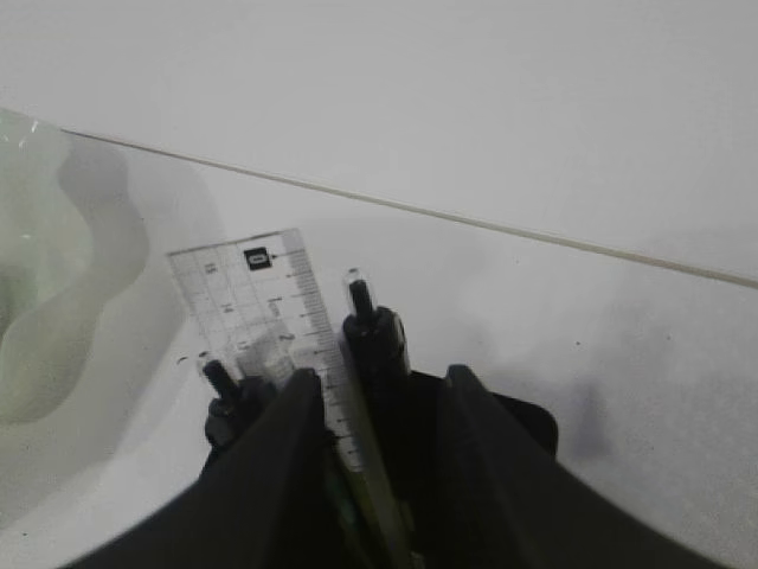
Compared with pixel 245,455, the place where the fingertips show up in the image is higher.
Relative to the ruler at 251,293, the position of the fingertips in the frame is lower.
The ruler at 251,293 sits 0.03 m from the gripper's fingertips.
